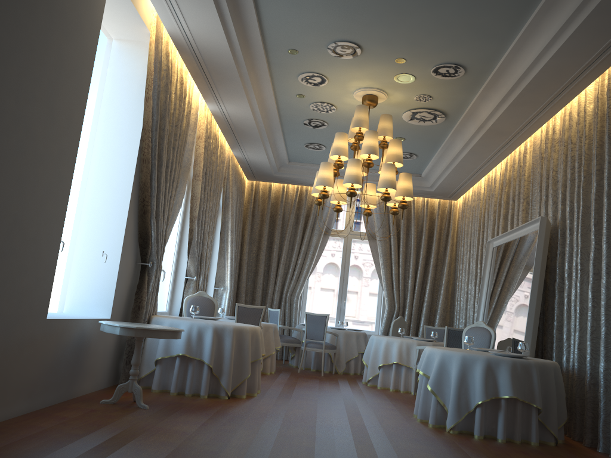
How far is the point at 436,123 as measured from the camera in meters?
8.49

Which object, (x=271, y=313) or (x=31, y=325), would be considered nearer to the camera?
(x=31, y=325)

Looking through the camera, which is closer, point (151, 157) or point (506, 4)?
point (506, 4)

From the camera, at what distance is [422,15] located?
566cm

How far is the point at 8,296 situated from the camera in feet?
12.8

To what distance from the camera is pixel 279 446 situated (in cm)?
417

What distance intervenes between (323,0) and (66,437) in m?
4.70

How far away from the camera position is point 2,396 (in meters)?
3.96

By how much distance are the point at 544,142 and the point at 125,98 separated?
5743mm

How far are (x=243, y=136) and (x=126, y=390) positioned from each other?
541 cm

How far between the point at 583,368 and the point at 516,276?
1.82 metres

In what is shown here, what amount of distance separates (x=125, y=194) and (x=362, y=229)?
1387cm

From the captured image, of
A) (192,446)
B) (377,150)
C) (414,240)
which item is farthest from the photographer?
(414,240)

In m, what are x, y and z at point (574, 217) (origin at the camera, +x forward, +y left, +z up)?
(6.47, -3.29, 0.14)

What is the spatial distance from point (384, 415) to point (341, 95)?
4.53m

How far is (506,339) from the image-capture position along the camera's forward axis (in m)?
7.44

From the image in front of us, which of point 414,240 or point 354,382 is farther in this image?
point 414,240

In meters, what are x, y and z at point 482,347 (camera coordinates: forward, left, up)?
(7.16, -2.39, -1.61)

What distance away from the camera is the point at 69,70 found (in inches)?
175

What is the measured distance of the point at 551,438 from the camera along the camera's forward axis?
5448 millimetres

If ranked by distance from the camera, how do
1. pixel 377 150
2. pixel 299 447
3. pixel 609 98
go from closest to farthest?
pixel 299 447 < pixel 609 98 < pixel 377 150

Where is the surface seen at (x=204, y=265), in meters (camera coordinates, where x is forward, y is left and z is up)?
(9.04, 1.72, -0.63)

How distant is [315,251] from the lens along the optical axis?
40.0 feet
